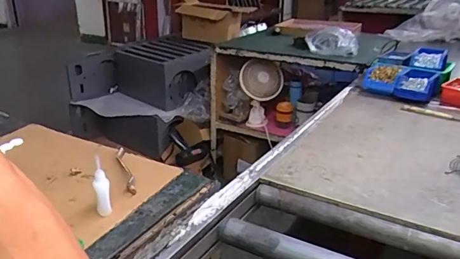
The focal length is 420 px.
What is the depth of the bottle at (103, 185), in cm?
72.0
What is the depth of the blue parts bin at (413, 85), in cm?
131.0
